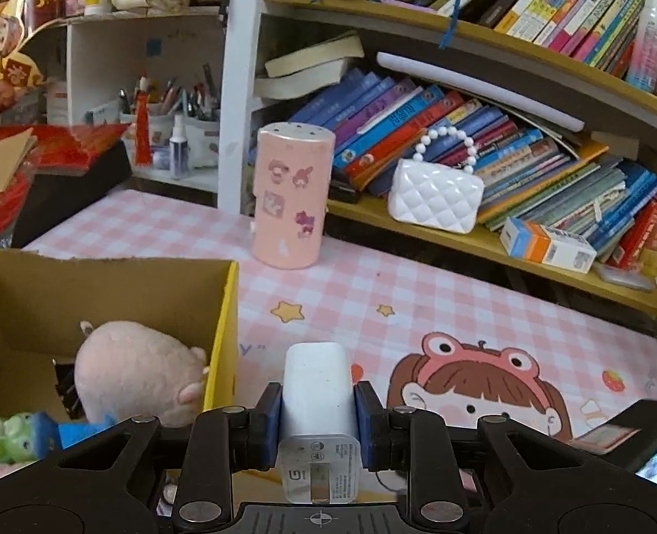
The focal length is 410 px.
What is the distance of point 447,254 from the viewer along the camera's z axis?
0.636m

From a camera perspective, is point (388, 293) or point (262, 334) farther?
point (388, 293)

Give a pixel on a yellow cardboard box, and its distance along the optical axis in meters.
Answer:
[222,320], 0.232 meters

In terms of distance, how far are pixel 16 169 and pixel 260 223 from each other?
467 millimetres

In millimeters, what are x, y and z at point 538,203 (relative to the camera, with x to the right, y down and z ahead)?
(315, -99, 560)

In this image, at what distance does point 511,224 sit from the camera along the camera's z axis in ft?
1.810

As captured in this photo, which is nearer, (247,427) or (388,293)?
(247,427)

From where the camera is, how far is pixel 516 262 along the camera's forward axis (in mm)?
546

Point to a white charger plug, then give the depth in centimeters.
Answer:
(318, 408), 12.3 centimeters

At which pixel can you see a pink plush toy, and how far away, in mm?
[133,369], 249 mm

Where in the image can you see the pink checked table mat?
(431, 309)

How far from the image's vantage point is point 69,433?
210mm

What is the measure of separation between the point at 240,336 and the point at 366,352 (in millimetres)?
124

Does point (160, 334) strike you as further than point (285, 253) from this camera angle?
No

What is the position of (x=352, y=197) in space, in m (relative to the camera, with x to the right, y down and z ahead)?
(0.035, -0.102, 0.600)

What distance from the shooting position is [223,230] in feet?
1.839

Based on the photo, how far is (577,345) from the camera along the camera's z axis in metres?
0.458

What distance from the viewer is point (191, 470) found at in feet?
0.225

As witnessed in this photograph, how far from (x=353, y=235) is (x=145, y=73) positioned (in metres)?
0.649

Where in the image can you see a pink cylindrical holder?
(290,198)

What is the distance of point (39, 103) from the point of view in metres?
0.768

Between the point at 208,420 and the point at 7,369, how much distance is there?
0.343 m

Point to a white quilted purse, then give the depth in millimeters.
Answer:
[434,198], 544 millimeters
